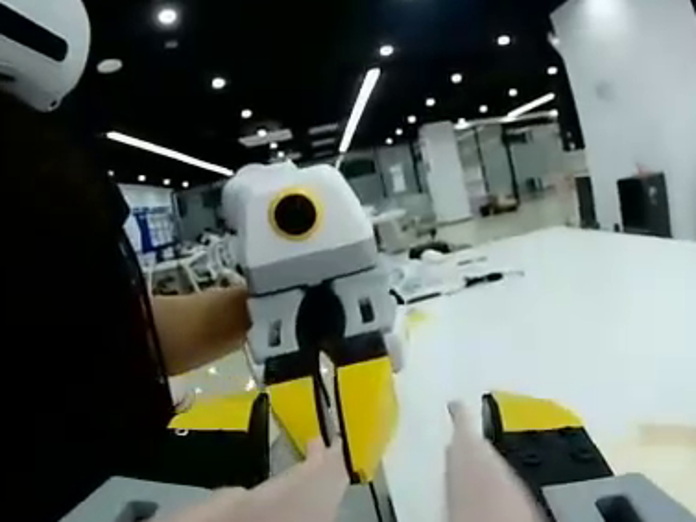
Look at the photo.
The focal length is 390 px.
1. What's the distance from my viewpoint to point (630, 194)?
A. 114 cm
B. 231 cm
B.
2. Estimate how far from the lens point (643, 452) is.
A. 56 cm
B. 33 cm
B.
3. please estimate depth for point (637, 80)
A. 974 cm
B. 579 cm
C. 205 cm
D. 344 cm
C.
